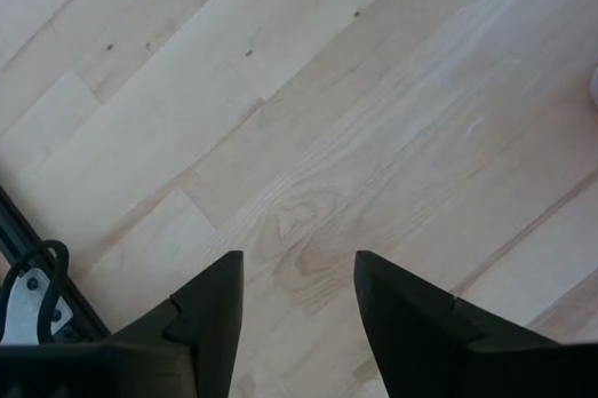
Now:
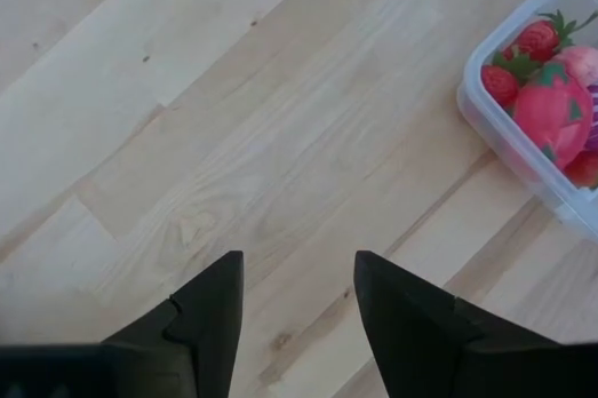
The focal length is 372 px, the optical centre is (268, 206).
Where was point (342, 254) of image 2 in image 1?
[443, 254]
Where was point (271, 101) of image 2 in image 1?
[373, 93]
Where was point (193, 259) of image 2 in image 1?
[290, 250]
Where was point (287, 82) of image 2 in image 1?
[390, 74]
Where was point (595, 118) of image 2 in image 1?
out of view
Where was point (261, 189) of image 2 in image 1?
[360, 183]
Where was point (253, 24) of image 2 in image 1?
[356, 14]
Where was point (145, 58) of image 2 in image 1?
[248, 53]
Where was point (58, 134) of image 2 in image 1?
[166, 127]
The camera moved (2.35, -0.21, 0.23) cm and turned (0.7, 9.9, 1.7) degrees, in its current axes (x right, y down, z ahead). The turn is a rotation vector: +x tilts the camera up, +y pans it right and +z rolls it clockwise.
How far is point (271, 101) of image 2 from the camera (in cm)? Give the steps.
In image 1: (373, 93)
Lens distortion: small
Without the rotation = (373, 93) rotated by (-0.7, -9.9, -1.7) degrees = (303, 99)
Shift in x = 303 - 271 = 32 px
Pixels from centre = 303 - 268 = 35 px
Depth = (focal length × move right - pixels from centre × move ahead) / shift = (372 × 2.35 - 35 × 0.23) / 32 = (874.2 - 8.05) / 32 = 866.15 / 32 = 27.1 cm
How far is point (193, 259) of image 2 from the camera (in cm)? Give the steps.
In image 1: (290, 250)
Lens distortion: small
Without the rotation = (290, 250) rotated by (-0.7, -9.9, -1.7) degrees = (227, 255)
Shift in x = 227 - 193 = 34 px
Pixels from centre = 227 - 268 = -41 px
Depth = (focal length × move right - pixels from centre × move ahead) / shift = (372 × 2.35 - (-41) × 0.23) / 34 = (874.2 - (-9.43)) / 34 = 883.63 / 34 = 26.0 cm
